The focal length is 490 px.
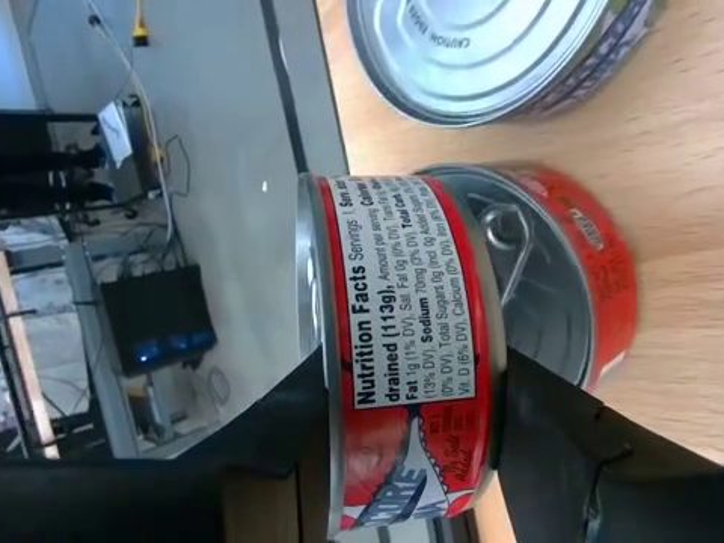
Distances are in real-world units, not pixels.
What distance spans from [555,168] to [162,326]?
2.398 meters

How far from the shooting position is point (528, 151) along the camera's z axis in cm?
15.5

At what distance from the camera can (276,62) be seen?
167.5 cm

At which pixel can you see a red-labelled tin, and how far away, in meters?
(409, 347), 0.084 meters

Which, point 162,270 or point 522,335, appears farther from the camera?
point 162,270

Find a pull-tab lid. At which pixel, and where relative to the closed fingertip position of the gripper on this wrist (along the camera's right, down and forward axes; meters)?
(540, 285), offset (0.033, -0.016, 0.015)

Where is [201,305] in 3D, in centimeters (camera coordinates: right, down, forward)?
(-79.5, 16.9, 244.0)

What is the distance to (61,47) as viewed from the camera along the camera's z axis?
336.0 cm

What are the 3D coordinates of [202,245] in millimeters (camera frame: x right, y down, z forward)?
(-770, -127, 2387)

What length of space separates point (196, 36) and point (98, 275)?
4.054ft

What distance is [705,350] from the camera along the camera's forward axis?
0.422 feet

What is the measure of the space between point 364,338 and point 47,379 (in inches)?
109.83

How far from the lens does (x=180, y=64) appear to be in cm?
219.3

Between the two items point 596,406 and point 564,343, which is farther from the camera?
point 564,343

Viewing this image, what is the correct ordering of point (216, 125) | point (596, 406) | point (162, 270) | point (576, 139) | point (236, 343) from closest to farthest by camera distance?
point (596, 406), point (576, 139), point (216, 125), point (236, 343), point (162, 270)

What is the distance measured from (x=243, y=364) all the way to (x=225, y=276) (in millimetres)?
422

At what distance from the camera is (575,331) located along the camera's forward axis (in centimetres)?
12.0

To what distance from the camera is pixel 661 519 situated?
47mm

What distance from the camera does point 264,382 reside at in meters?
2.193
